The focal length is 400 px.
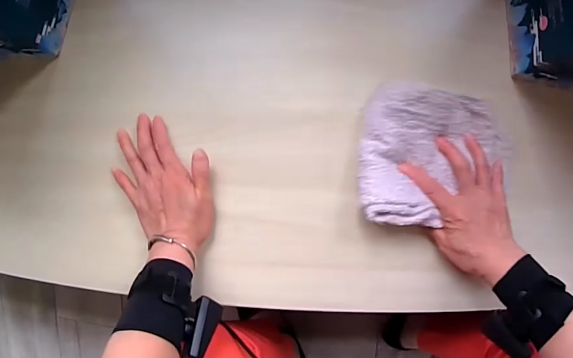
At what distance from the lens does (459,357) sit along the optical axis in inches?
22.95

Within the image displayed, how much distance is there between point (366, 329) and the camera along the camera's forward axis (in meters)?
0.848

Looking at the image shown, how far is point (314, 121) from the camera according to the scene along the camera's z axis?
460 millimetres

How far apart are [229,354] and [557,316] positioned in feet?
1.202

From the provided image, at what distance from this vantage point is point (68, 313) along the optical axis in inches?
34.26

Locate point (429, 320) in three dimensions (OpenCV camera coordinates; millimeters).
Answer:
(265, 265, 687)

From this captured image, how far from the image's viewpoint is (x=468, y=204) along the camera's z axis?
404 millimetres

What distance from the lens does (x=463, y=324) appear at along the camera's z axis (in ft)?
1.963

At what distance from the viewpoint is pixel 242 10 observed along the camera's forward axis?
1.549 feet

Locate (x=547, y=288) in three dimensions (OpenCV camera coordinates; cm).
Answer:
(26.0, 10.8, 33.2)

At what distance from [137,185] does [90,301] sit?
599 millimetres

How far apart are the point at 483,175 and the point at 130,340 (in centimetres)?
39.9

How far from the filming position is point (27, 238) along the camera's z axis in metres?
0.462

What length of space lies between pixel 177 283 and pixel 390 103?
28.6 centimetres

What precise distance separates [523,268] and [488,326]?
0.255ft

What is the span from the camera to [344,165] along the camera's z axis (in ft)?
1.479

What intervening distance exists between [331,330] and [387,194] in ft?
1.795

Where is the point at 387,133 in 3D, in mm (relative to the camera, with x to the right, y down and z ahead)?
(108, -49, 427)
